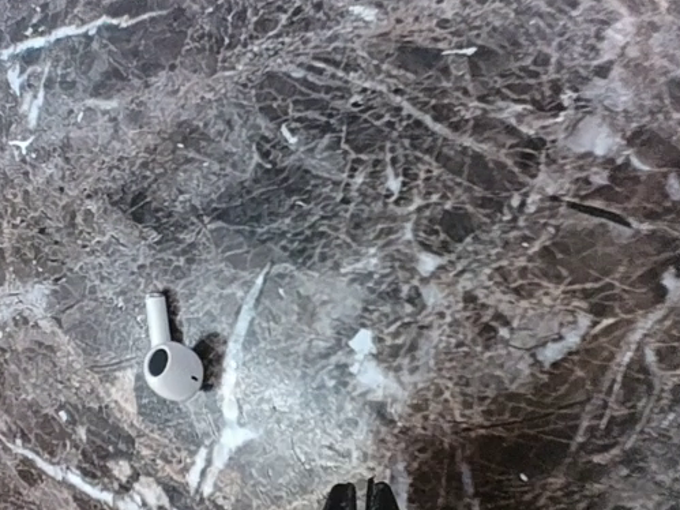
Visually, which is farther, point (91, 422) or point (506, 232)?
point (91, 422)

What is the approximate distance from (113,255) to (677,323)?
0.160 metres

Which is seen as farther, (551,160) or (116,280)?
(116,280)

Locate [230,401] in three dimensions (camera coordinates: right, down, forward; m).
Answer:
(-0.030, 0.040, 0.122)

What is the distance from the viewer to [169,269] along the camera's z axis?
0.425ft

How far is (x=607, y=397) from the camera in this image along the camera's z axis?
9.5 cm

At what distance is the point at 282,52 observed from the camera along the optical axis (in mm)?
123

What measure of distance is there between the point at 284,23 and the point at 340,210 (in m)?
0.059

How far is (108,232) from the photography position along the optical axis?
137 millimetres

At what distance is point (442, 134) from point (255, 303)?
0.064 metres

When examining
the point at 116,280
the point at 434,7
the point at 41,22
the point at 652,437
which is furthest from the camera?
the point at 41,22

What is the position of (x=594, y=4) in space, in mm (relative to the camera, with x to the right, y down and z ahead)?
(67, -67, 99)

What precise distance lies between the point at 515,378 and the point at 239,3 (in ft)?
0.433

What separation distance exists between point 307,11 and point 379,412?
111 mm

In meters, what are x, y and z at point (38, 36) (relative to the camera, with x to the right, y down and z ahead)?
(-0.131, -0.095, 0.159)

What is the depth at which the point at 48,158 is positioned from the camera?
0.489ft

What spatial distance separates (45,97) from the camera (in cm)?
15.3

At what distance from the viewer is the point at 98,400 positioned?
0.446 feet

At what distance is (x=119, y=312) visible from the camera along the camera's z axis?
5.29 inches

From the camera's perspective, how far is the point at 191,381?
0.389ft

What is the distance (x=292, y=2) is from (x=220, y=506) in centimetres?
15.0

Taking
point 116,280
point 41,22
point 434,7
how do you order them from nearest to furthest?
point 434,7 < point 116,280 < point 41,22
